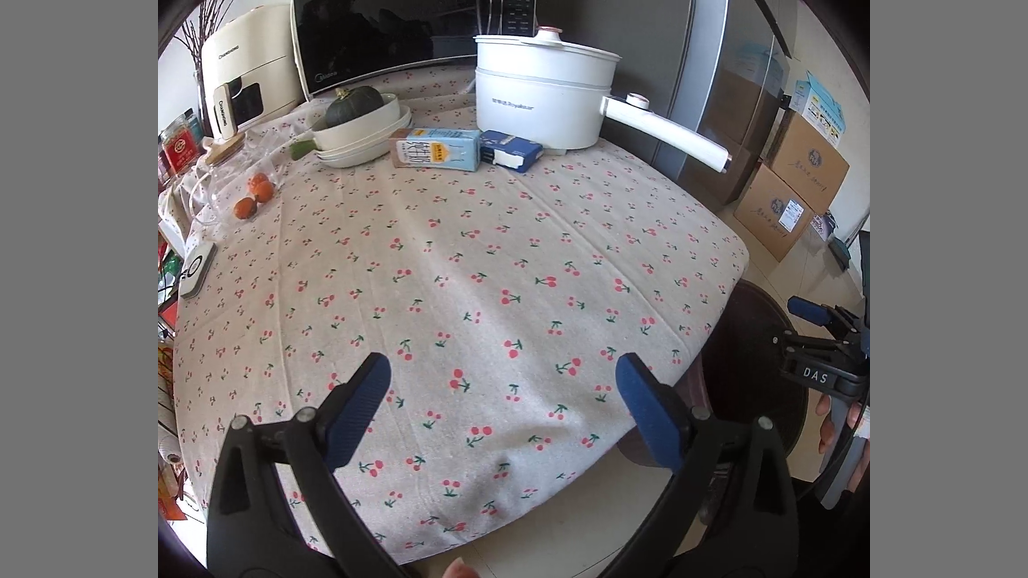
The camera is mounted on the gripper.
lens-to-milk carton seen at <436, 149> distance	30.5 centimetres
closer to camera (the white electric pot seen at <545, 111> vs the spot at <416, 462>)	The spot at <416, 462>
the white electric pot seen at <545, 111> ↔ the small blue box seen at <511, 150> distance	7.8 centimetres
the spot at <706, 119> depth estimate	33.8 centimetres
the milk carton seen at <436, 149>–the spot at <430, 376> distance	26.4 centimetres
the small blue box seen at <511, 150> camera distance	32.6 centimetres
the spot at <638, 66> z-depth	38.3 centimetres
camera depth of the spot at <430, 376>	17.8 centimetres
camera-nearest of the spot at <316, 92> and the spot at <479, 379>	The spot at <479, 379>
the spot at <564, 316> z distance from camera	20.2 centimetres
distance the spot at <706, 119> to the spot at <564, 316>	48.9 centimetres
